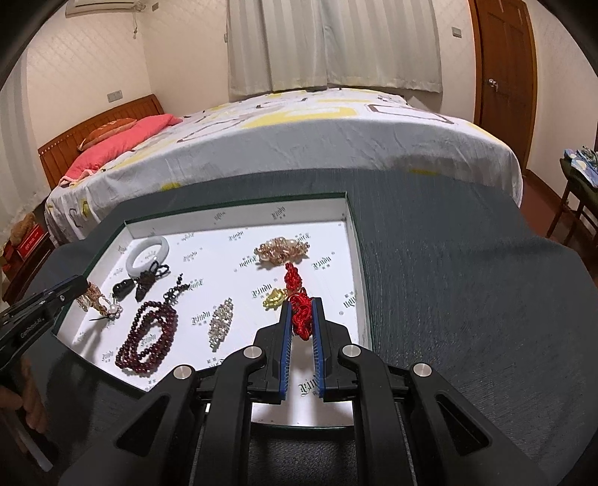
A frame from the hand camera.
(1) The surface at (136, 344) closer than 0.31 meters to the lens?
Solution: Yes
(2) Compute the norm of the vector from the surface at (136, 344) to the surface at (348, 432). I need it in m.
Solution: 0.188 meters
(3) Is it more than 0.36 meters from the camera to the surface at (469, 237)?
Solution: No
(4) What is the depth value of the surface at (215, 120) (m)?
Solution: 0.765 meters
